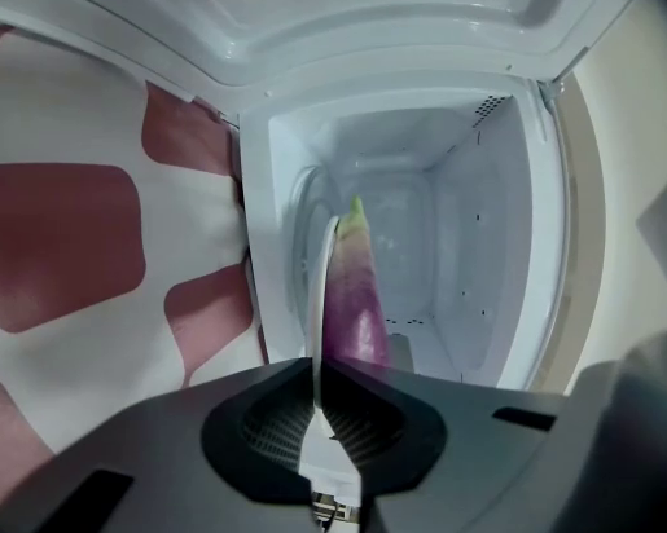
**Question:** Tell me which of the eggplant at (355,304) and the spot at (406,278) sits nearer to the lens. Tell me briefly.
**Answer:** the eggplant at (355,304)

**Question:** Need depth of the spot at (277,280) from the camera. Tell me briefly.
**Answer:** About 14.6 centimetres.

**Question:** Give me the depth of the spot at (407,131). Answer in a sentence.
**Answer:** The camera is 20.5 centimetres from the spot at (407,131).

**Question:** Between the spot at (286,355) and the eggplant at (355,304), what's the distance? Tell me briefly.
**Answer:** About 8.3 centimetres.

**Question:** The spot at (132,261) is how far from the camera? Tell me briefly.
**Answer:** About 6.7 centimetres from the camera.

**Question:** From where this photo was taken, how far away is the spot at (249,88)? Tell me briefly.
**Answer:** Somewhere near 8.9 centimetres.

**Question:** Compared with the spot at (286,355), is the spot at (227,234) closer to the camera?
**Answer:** Yes

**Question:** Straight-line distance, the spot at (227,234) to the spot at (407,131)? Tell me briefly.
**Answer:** Just about 23.5 centimetres.

